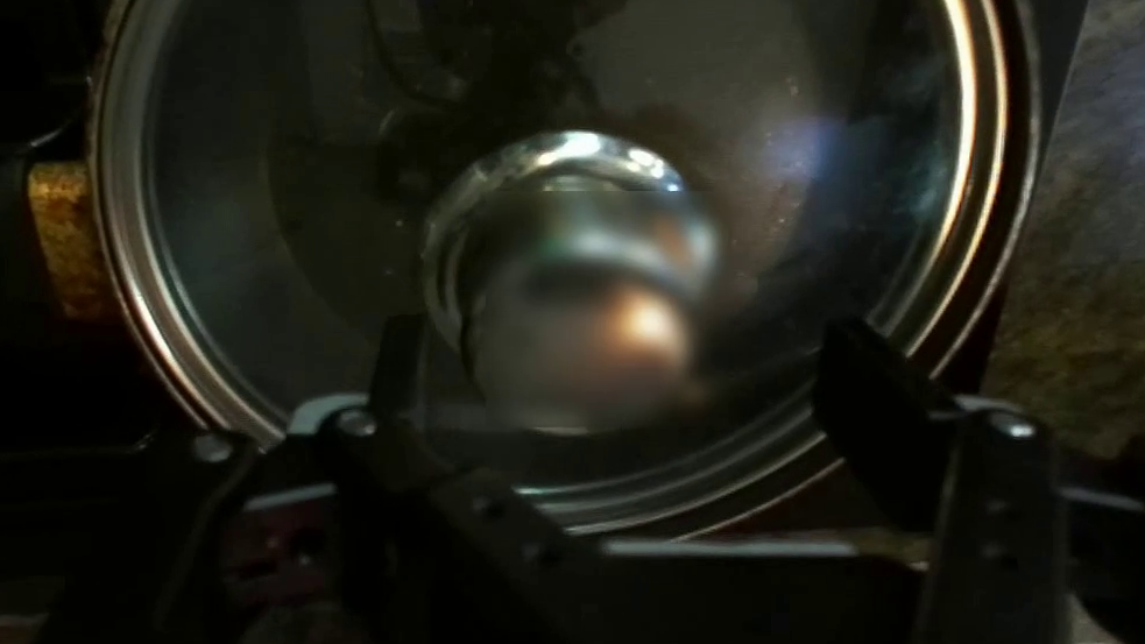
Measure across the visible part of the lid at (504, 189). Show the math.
Actual size ≈ 19.6 cm
Opposite edges: (98, 189), (1027, 189)
Apparent size = 1027 − 98 = 929 px
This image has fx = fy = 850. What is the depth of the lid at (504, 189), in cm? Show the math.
Distance from the camera = focal length × actual size ÷ apparent size = 850 × 19.6 ÷ 929 = 17.9 cm
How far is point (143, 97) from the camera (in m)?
0.17
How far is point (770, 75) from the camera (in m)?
0.18
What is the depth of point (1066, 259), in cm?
30.8
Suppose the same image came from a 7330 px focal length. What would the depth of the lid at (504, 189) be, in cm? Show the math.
Distance from the camera = focal length × actual size ÷ apparent size = 7330 × 19.6 ÷ 929 = 154.6 cm
